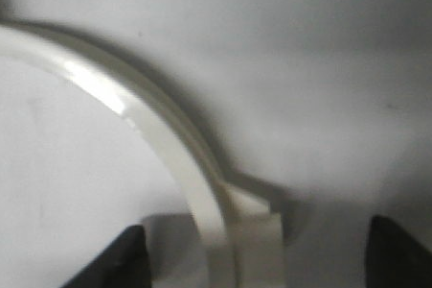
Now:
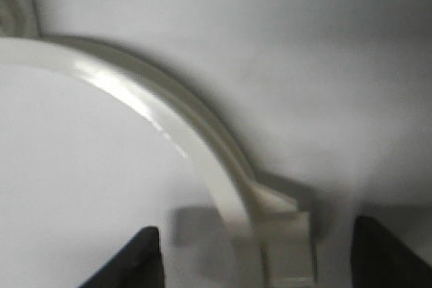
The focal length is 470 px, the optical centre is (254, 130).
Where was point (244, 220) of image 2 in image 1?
moved
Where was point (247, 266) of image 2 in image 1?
moved
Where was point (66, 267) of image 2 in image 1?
out of view
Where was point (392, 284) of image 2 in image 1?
on the gripper
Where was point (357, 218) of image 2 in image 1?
on the gripper
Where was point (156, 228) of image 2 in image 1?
on the gripper
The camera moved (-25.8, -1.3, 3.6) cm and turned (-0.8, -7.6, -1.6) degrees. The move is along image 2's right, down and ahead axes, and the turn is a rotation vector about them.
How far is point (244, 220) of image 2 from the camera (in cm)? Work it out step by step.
In image 1: it moved, so can't triangulate
Estimated depth ≈ 10.8 cm
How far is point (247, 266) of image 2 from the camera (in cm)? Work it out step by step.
In image 1: it moved, so can't triangulate
Estimated depth ≈ 11.0 cm
